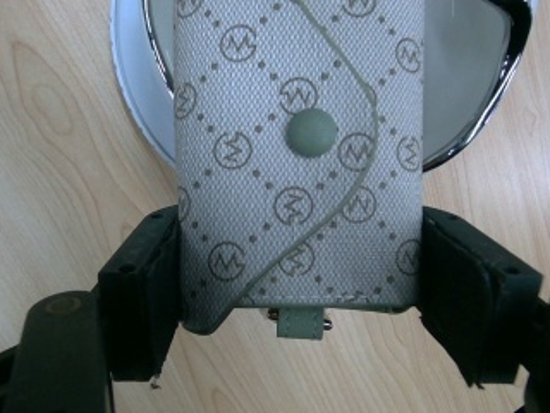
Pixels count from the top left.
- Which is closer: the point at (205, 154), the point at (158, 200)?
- the point at (205, 154)
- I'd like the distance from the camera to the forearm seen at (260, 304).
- not in view
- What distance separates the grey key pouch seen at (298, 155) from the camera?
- approximately 3.2 inches
